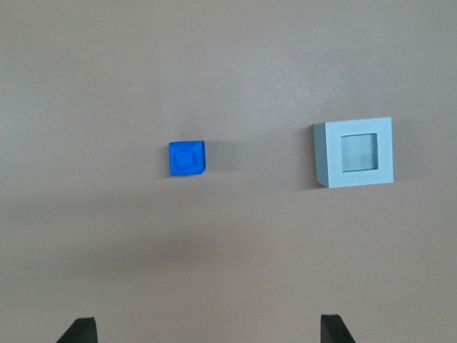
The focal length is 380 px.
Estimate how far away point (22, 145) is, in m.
0.590
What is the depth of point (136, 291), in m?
0.623
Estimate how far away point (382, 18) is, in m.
0.567
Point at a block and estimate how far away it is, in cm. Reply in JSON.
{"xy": [352, 149], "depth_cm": 52.5}
